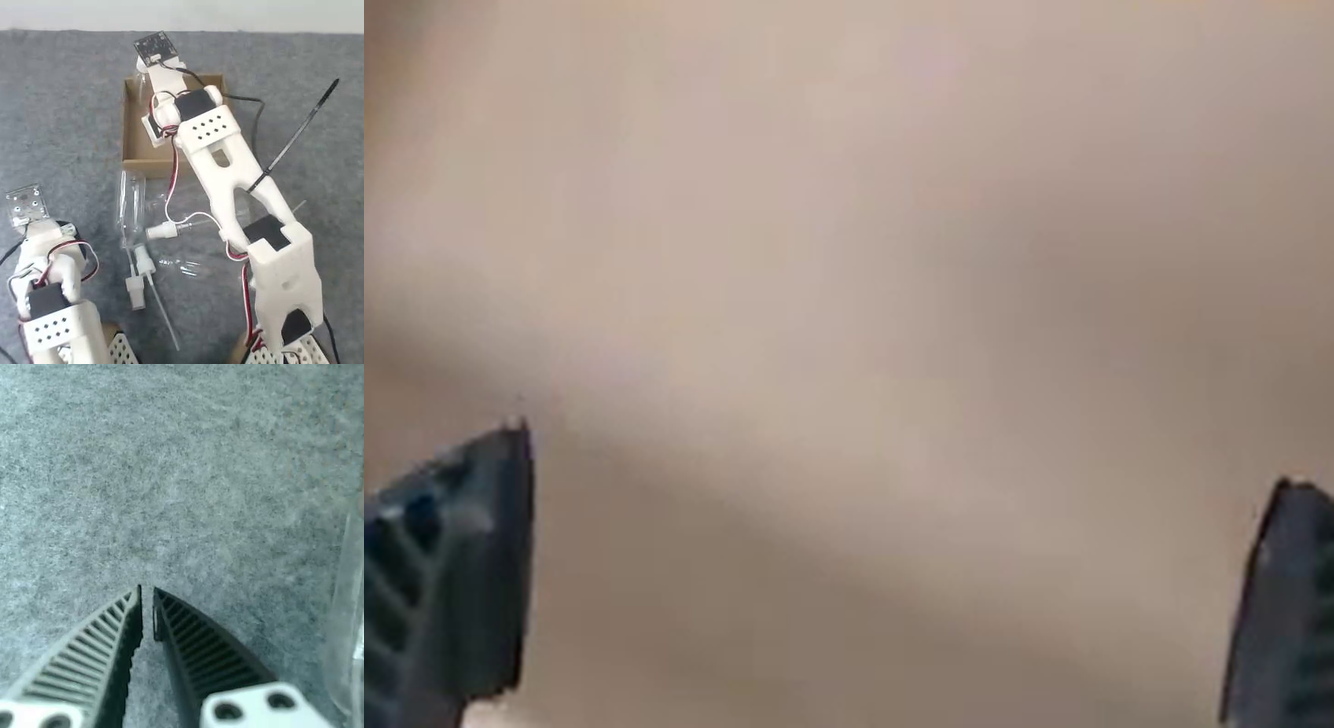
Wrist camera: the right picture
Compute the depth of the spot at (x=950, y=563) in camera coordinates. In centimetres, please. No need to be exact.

22 centimetres

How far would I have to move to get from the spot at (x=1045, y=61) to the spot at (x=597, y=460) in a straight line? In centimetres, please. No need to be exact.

8 centimetres

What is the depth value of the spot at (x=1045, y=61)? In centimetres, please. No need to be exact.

22 centimetres

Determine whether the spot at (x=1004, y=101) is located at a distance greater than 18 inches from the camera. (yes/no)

No

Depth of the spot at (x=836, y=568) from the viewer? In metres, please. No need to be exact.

0.22 metres

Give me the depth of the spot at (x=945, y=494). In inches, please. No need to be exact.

9 inches

